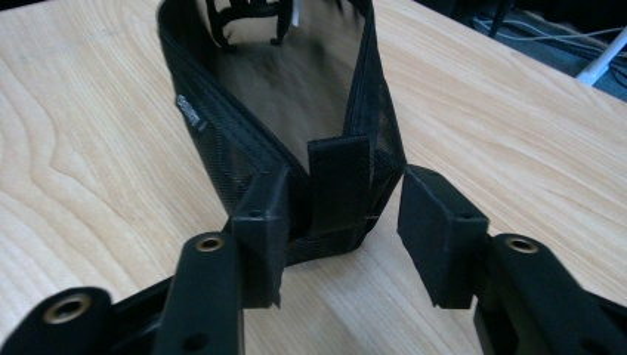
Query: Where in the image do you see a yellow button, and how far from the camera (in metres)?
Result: not in the image
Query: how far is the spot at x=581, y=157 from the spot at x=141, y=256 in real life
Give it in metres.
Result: 0.280
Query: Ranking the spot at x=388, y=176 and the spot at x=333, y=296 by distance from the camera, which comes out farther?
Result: spot at x=333, y=296
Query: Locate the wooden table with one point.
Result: x=90, y=164
